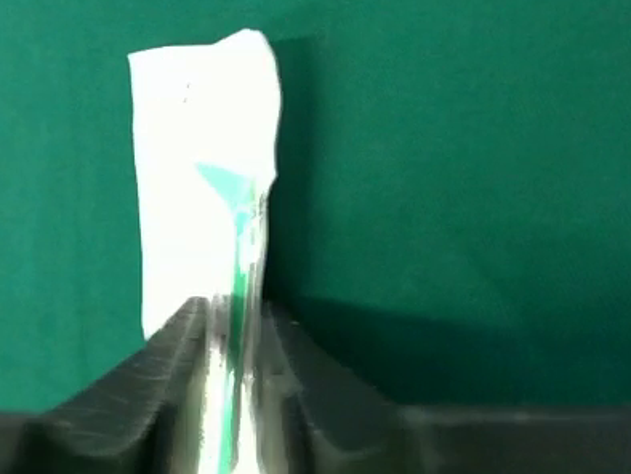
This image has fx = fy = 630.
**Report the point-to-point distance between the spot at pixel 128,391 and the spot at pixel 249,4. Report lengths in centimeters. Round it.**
10 centimeters

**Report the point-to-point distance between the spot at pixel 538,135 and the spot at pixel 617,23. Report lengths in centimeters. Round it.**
2 centimeters

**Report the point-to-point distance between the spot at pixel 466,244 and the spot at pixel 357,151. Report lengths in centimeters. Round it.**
3 centimeters

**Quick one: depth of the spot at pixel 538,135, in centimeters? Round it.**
11 centimeters

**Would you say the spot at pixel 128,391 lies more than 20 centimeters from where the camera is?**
No

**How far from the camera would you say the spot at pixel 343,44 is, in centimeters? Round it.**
13 centimeters

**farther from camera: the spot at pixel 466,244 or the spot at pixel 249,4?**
The spot at pixel 249,4

